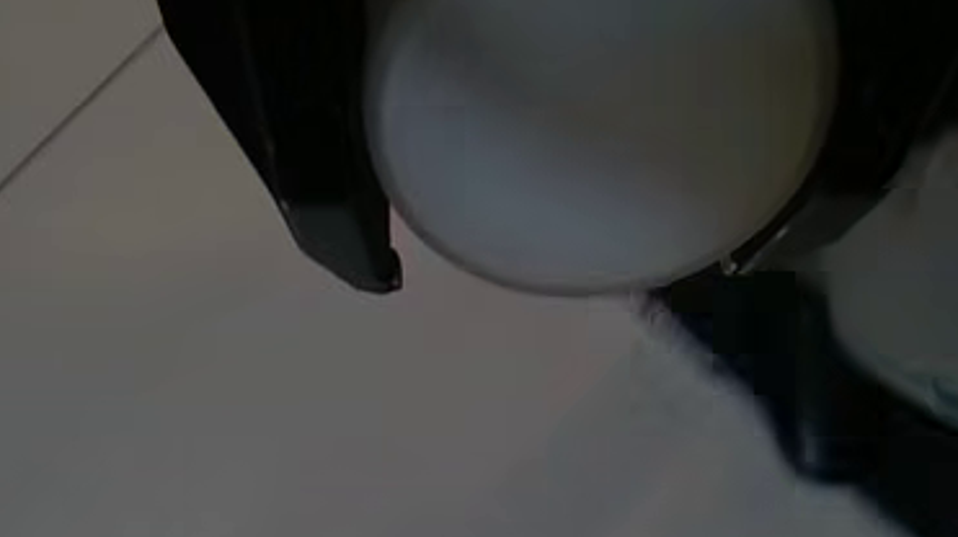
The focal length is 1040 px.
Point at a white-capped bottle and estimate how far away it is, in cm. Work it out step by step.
Pixel: (602, 60)
Edge pixels: (367, 36), (835, 36)
Size in the image = 835 − 367 = 468 px
Actual size ≈ 3.3 cm
Distance = focal length × actual size / size in the image = 1040 × 3.3 / 468 = 7.3 cm
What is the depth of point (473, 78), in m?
0.075
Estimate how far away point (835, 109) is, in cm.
7.9
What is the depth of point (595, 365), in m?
0.581
